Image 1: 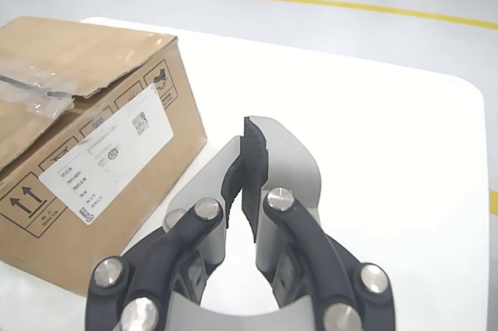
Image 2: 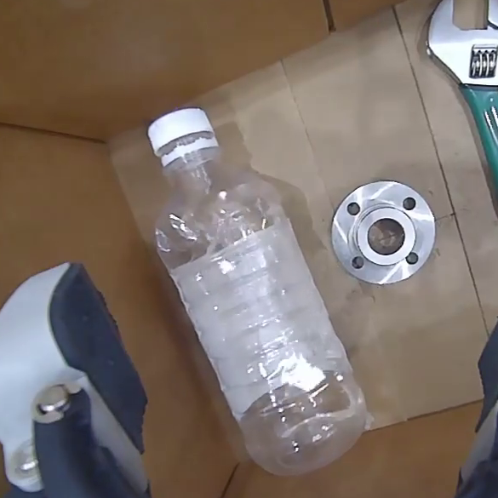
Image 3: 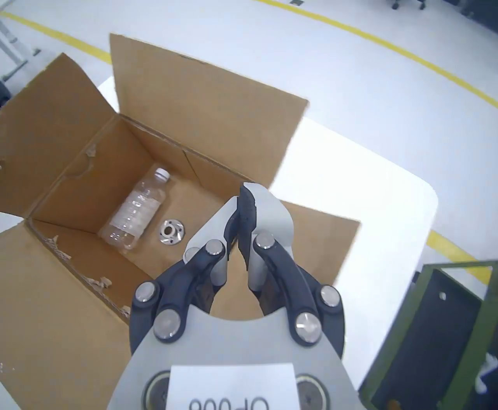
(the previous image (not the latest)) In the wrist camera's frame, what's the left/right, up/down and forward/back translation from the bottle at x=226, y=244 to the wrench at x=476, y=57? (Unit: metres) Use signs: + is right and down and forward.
0.123, -0.095, 0.007

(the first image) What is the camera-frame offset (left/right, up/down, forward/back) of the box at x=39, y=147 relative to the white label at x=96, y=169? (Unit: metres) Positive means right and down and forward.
-0.019, -0.021, -0.044

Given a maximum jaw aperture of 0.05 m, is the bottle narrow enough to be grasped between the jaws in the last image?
No.

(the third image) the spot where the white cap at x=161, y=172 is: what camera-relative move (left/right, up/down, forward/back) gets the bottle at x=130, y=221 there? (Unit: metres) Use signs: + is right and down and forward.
0.049, -0.103, 0.032

